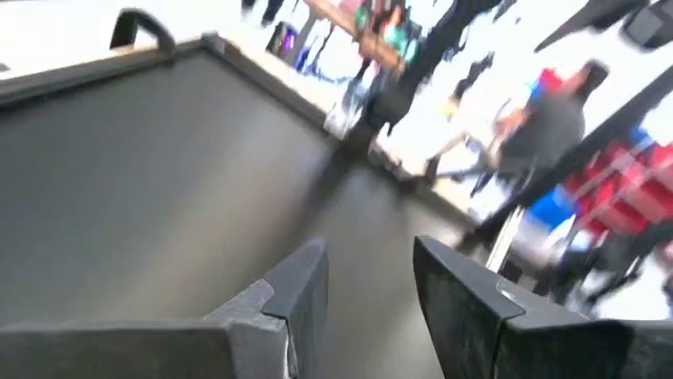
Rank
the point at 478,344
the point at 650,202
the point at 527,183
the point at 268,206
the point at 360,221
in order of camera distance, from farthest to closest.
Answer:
the point at 650,202 > the point at 527,183 > the point at 360,221 > the point at 268,206 > the point at 478,344

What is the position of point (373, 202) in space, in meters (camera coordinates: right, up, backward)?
(0.064, -0.017, -0.630)

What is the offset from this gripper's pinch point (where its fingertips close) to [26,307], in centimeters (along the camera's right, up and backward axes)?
(-23.6, -6.4, -13.4)

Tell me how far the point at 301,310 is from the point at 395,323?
0.415 m

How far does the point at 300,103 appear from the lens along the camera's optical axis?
69.4 cm

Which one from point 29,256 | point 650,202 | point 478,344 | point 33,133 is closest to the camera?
point 478,344

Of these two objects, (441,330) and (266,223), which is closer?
(441,330)

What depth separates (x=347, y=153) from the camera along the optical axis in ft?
2.314

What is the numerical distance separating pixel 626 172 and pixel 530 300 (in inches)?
121.86

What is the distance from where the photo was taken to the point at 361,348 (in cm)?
38.6

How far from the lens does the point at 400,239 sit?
1.947 feet

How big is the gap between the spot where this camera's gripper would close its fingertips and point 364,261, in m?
0.397

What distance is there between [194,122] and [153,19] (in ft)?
0.567

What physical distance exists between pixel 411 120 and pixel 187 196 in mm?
439

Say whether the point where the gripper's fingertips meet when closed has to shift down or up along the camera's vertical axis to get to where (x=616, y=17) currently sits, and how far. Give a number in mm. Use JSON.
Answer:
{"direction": "up", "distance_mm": 167}

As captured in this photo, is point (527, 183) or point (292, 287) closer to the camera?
point (292, 287)

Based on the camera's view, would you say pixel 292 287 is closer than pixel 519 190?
Yes

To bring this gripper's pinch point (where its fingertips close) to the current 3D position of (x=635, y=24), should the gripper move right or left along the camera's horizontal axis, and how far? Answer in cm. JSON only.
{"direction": "right", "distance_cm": 23.7}

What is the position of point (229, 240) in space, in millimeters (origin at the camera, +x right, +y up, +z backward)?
(-125, -54, -387)

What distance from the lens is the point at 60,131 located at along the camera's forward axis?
356 mm

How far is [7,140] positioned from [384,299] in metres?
0.447

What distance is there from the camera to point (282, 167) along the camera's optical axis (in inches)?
21.20

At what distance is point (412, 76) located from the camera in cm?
61.5

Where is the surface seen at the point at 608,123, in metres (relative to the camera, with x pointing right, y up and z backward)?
(0.509, 0.131, -0.637)

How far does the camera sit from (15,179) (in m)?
0.298

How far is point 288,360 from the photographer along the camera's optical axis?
6.0cm
